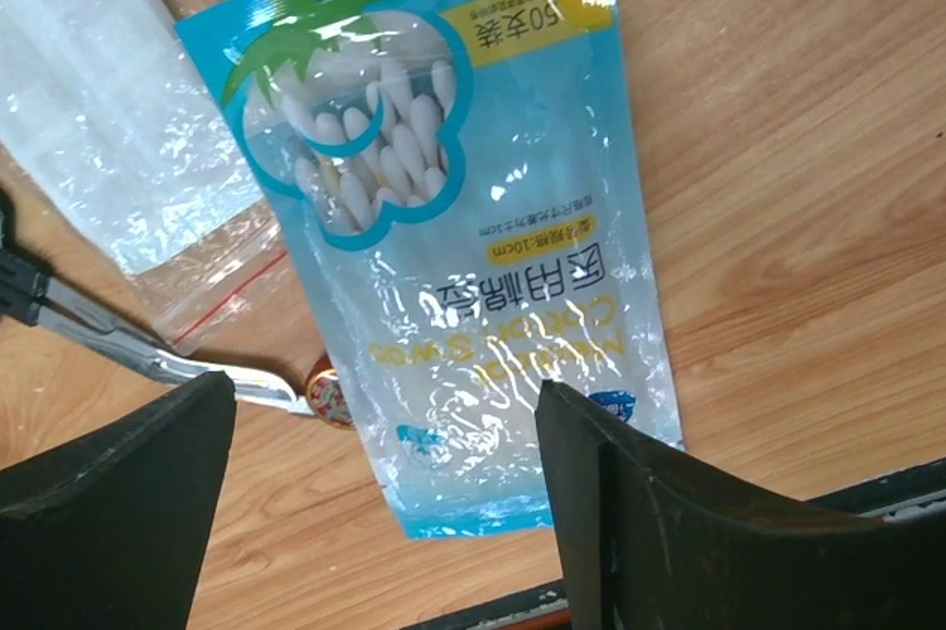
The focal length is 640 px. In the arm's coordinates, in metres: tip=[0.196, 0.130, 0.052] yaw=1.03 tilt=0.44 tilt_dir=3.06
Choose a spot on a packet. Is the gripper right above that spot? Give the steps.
Packet: at (416, 75)
Going straight down, the gripper lands at: (409, 327)
Offset right in the image ≈ 0.003 m
Offset up in the image ≈ 0.066 m
Image right, in the arm's axes = (cos(yaw), sin(yaw)) = (cos(1.03), sin(1.03)) = (0.515, 0.857)
Image up, in the arm's axes = (-sin(yaw), cos(yaw)) = (-0.857, 0.515)
Move = offset right × image right + offset up × image up = 0.003 × (0.515, 0.857) + 0.066 × (-0.857, 0.515) = (-0.055, 0.037) m
Target = tip + move = (0.196, 0.130) + (-0.055, 0.037) = (0.141, 0.167) m
Distance to move = √((-0.055)² + 0.037²) = 0.066 m
Lined up (within 0.02 m)? 0.066 ≥ 0.02, so no
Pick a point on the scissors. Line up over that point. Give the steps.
Scissors: at (20, 289)
Going straight down, the gripper lands at: (409, 327)
Offset right in the image ≈ -0.133 m
Offset up in the image ≈ -0.004 m
Image right, in the arm's axes = (cos(yaw), sin(yaw)) = (cos(1.03), sin(1.03)) = (0.515, 0.857)
Image up, in the arm's axes = (-sin(yaw), cos(yaw)) = (-0.857, 0.515)
Move = offset right × image right + offset up × image up = -0.133 × (0.515, 0.857) + (-0.004) × (-0.857, 0.515) = (-0.065, -0.116) m
Target = tip + move = (0.196, 0.130) + (-0.065, -0.116) = (0.131, 0.014) m
Distance to move = √((-0.065)² + (-0.116)²) = 0.133 m
Lined up before the move (within 0.02 m)? 0.133 ≥ 0.02, so no
